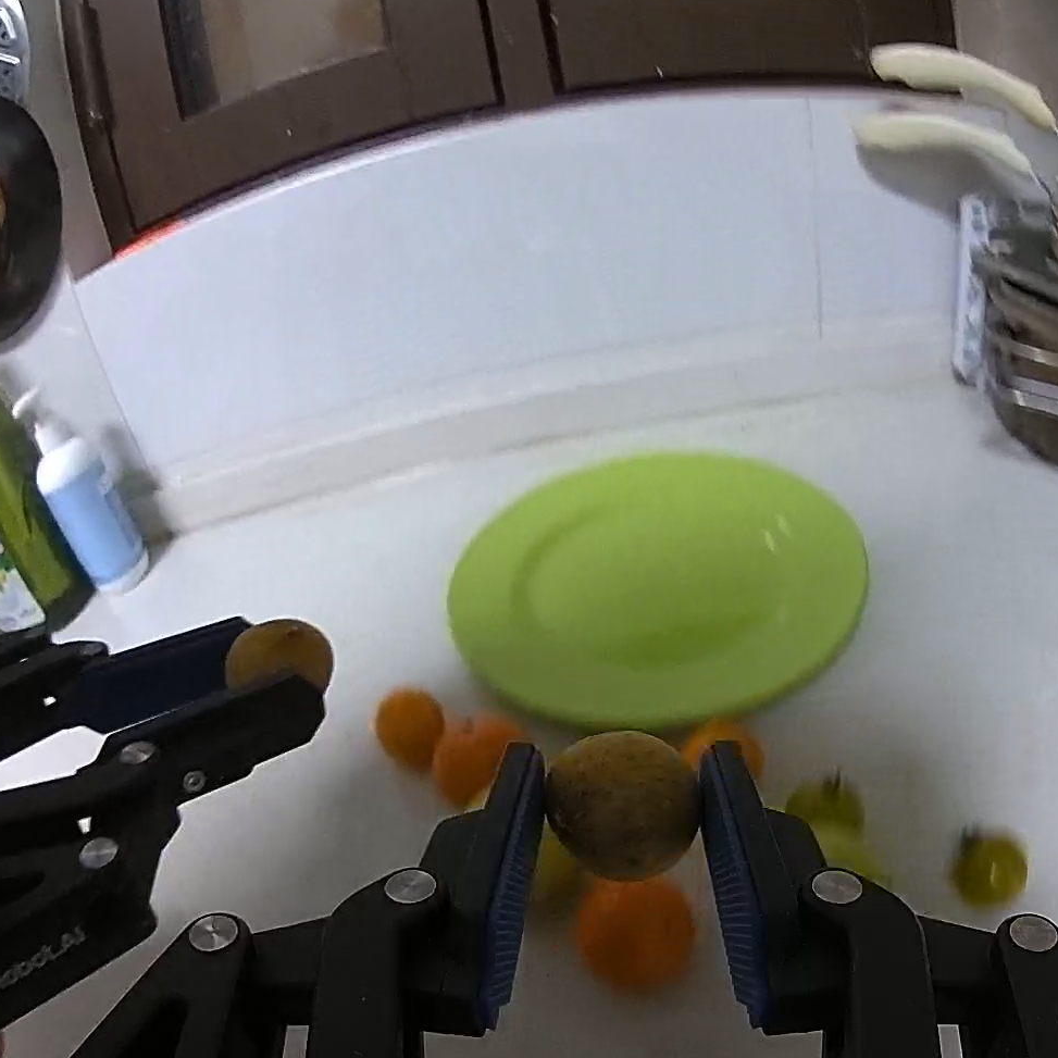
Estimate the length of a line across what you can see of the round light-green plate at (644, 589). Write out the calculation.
Actual size: about 21.6 cm
Edges: (454, 636), (863, 545)
Size in the image = sqrt((863 - 454)^2 + (636 - 545)^2) = 419 px
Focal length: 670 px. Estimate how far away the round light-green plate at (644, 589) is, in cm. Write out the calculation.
Distance from the camera = focal length * actual size / size in the image = 670 * 21.6 / 419 = 34.5 cm
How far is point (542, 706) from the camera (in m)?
0.285
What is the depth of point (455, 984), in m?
0.066
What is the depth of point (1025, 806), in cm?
22.5
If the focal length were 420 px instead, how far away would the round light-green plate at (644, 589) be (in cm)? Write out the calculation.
Distance from the camera = focal length * actual size / size in the image = 420 * 21.6 / 419 = 21.7 cm
